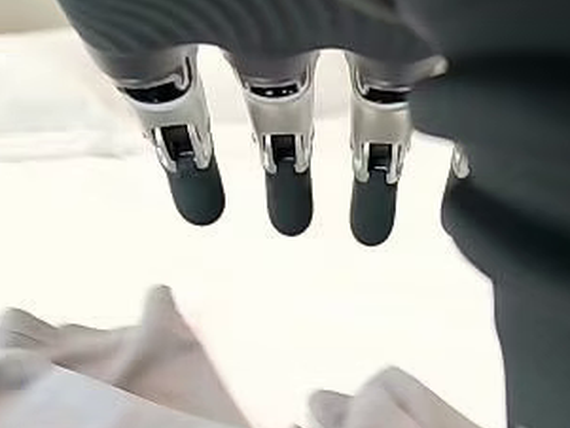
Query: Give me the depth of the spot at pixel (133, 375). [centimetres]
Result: 32.0
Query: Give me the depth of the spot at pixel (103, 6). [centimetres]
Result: 9.2
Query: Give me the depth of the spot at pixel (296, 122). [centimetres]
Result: 16.2
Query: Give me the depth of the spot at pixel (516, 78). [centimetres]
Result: 5.1
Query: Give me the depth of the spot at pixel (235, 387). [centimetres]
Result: 32.7
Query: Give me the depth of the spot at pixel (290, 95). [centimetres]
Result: 15.5
